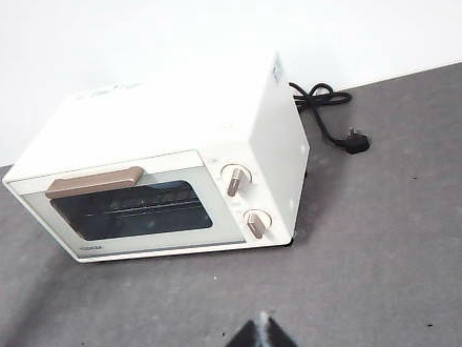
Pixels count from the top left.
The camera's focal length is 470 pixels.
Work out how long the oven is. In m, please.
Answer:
approximately 0.425 m
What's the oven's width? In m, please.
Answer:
approximately 0.251 m
